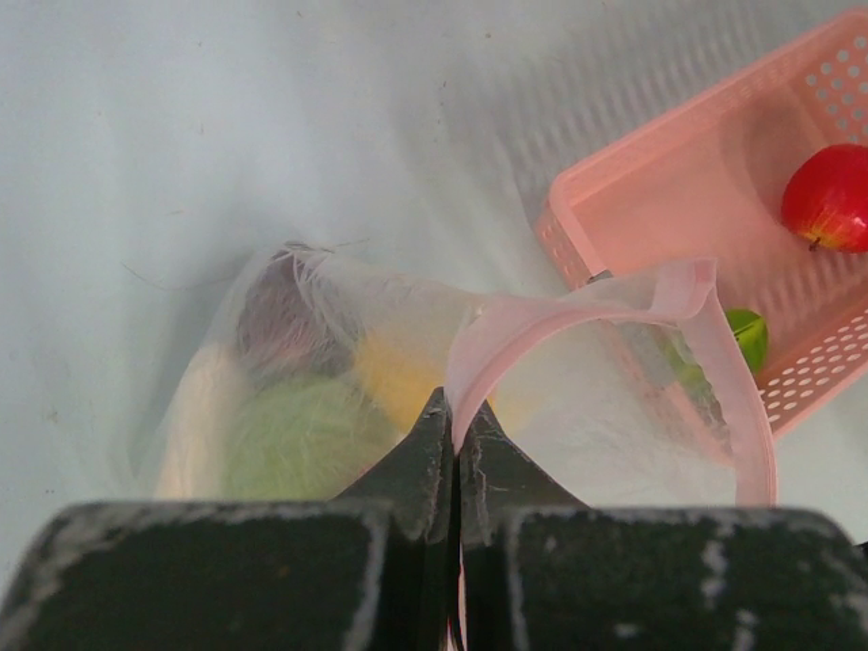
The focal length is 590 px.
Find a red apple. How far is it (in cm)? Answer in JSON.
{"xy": [848, 189], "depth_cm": 41.2}
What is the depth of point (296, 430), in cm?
39.2
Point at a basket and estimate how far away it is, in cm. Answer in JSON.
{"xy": [672, 197], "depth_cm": 45.4}
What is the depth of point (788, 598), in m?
0.031
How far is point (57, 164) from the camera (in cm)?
38.9
